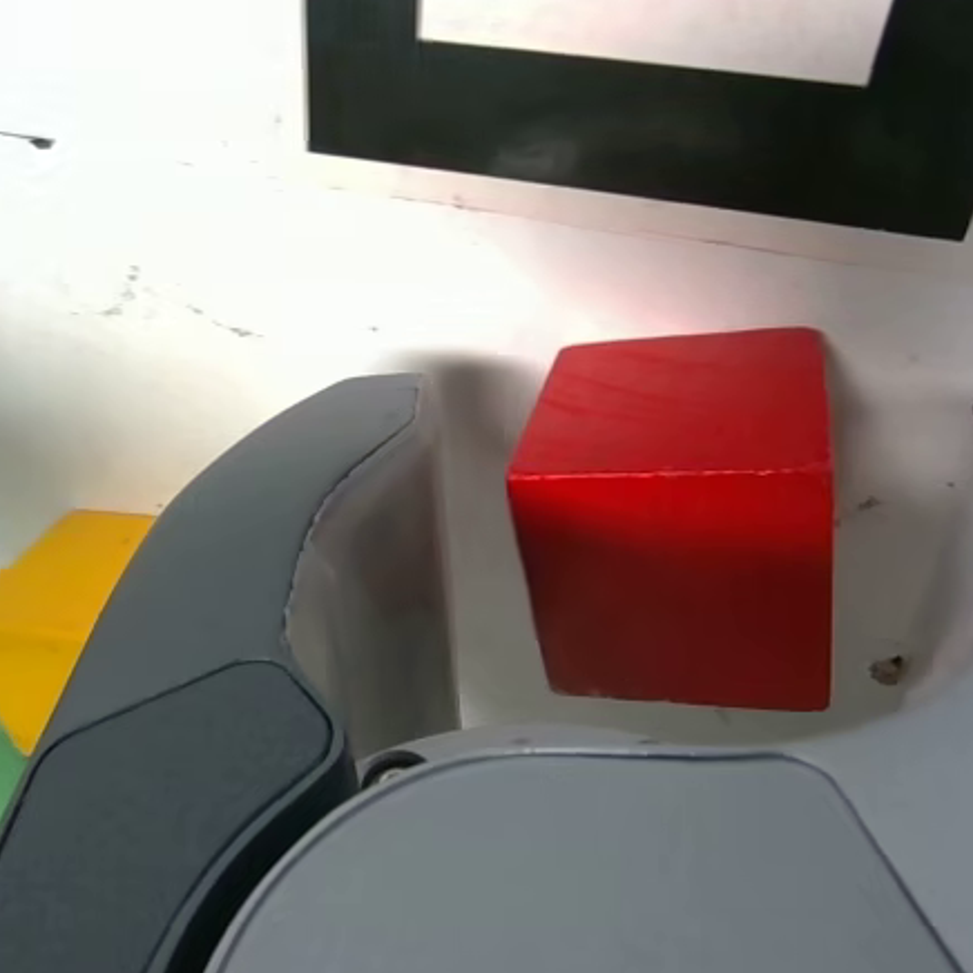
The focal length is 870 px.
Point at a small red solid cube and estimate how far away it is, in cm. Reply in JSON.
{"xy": [677, 514], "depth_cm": 10.6}
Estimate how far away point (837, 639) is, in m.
0.159
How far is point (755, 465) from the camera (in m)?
0.103
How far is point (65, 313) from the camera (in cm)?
17.4
